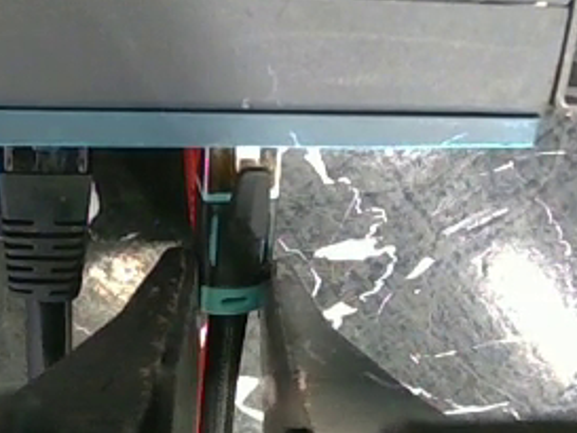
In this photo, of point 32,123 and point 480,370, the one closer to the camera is point 32,123.
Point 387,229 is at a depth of 16.9 cm.
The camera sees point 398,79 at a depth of 10.9 cm.
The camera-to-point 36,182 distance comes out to 11.4 cm.
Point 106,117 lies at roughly 10.2 cm from the camera.
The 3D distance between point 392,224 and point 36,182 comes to 7.9 cm.
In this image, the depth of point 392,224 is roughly 16.9 cm.
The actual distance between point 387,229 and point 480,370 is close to 4.5 cm.
